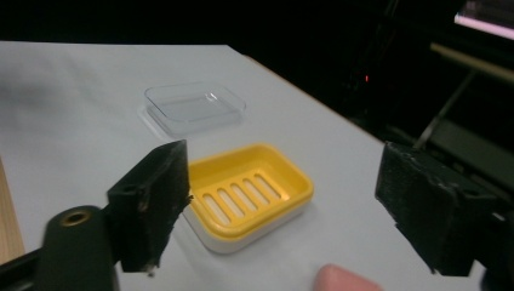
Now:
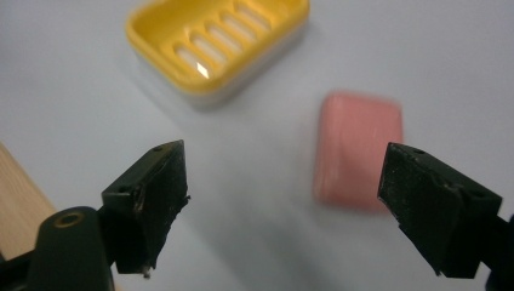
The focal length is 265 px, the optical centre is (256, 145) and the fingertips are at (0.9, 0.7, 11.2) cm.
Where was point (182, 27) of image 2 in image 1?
[213, 184]
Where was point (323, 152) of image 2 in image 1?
out of view
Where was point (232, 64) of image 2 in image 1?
[249, 219]
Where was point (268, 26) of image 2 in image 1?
[280, 197]
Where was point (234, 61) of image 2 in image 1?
[251, 216]
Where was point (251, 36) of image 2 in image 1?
[266, 202]
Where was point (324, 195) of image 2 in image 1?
out of view
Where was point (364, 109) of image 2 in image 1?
[355, 285]
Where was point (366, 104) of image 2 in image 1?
[357, 281]
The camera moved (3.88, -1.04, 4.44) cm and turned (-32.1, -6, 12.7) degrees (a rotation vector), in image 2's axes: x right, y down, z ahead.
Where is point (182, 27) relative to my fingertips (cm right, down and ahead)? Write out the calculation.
Match in image 1: (213, 184)
Lens distortion: small
Corrected for the turn = (213, 184) rotated by (32.1, 6, -12.7) degrees = (232, 36)
Parallax in x = 232 − 182 = 50 px
Pixels from centre = 232 − 256 = -24 px
Depth = (focal length × move right − pixels from centre × move ahead) / parallax = (265 × 3.88 − (-24) × 4.44) / 50 = (1028.2 − (-106.56)) / 50 = 1134.76 / 50 = 22.7 cm
Right of the camera = (x − centre x) × depth / focal length = (182 − 256) × 22.7 / 265 = -6.3 cm
Down from the camera = (y − centre y) × depth / focal length = (27 − 145) × 22.7 / 265 = -10.1 cm
Offset = (right, down, depth) − fingertips = (-6.3, -10.1, 22.7) − (0.9, 0.7, 11.2) = (-7.2, -10.8, 11.5) cm
Between the fingers? no
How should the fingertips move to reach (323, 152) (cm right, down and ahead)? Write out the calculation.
Match in image 1: out of view, so can't triangulate
Depth ≈ 17.0 cm
Right of the camera = (x − centre x) × depth / focal length = (323 − 256) × 17.0 / 265 = 4.3 cm
Down from the camera = (y − centre y) × depth / focal length = (152 − 145) × 17.0 / 265 = 0.4 cm
Offset = (right, down, depth) − fingertips = (4.3, 0.4, 17.0) − (0.9, 0.7, 11.2) = (3.4, -0.3, 5.8) cm
Between the fingers? no
